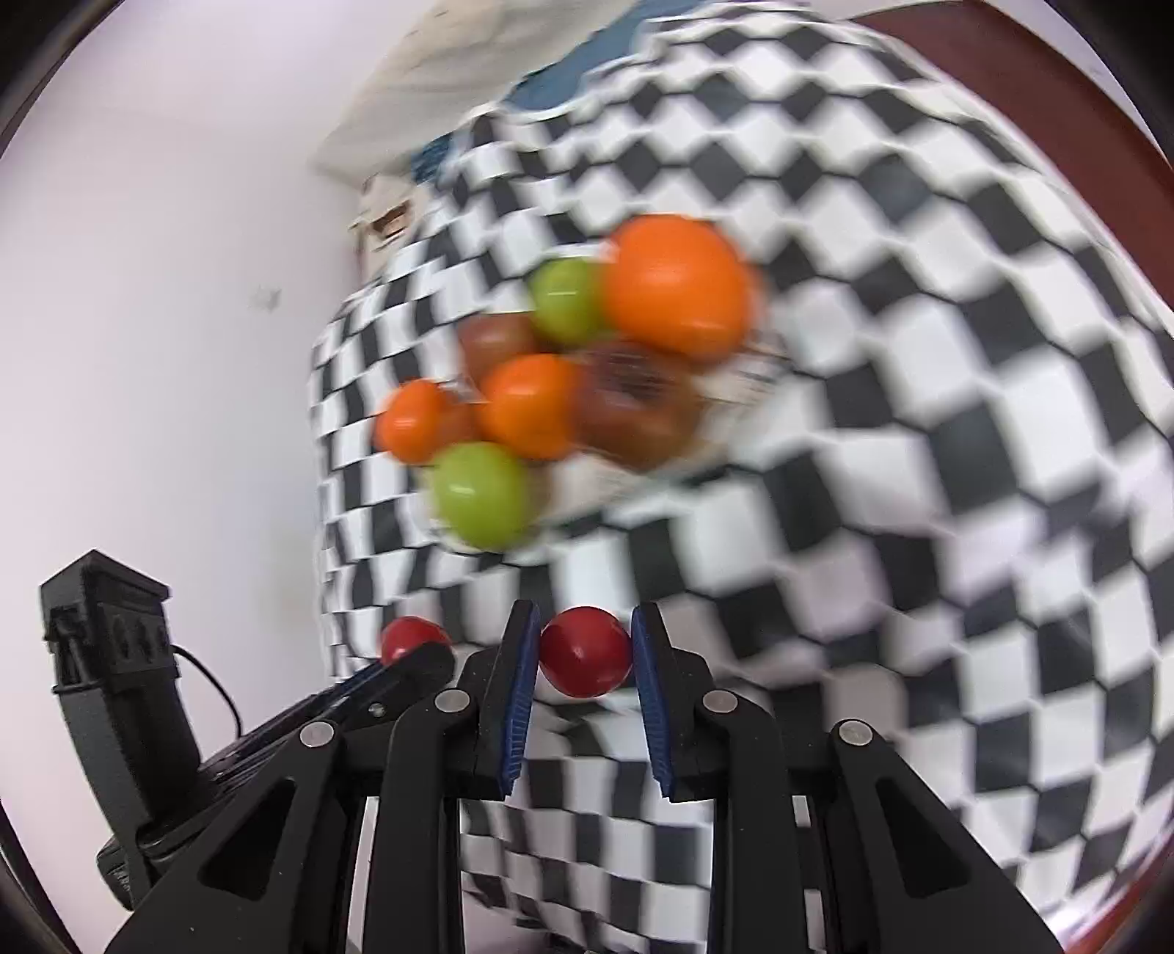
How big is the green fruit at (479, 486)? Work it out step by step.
Real span ≈ 5.9 cm
Opposite edges: (475, 442), (487, 549)
Span in pixels = sqrt((487 - 475)^2 + (549 - 442)^2) = 108 px
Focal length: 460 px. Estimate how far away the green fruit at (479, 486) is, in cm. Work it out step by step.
Depth = focal length * real span / span in pixels = 460 * 5.9 / 108 = 25.1 cm
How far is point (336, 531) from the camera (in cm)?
38.7
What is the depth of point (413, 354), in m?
0.36
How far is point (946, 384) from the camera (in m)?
0.13
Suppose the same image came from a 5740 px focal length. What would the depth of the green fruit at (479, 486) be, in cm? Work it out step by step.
Depth = focal length * real span / span in pixels = 5740 * 5.9 / 108 = 313.6 cm
